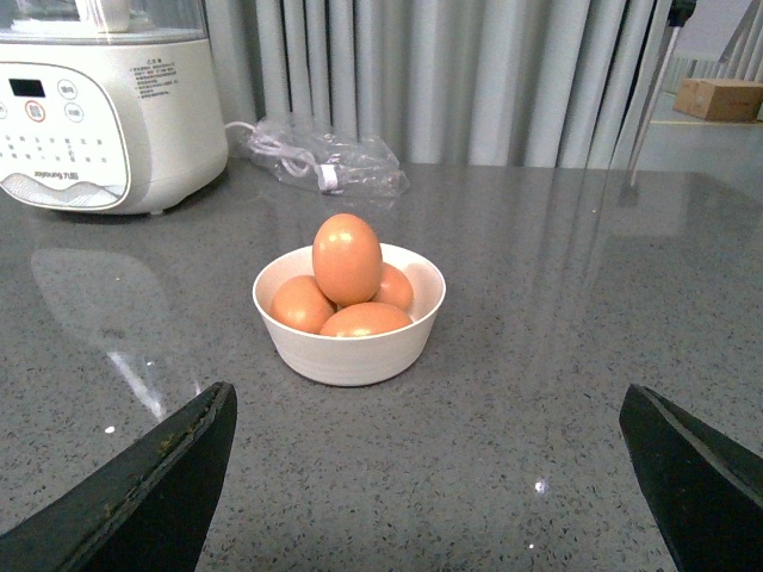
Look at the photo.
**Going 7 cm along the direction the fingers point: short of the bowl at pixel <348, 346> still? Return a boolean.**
true

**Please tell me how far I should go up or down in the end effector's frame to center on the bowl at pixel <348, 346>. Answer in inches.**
It's 3.2 in down.

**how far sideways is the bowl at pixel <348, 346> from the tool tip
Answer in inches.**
It's 1.0 in left.

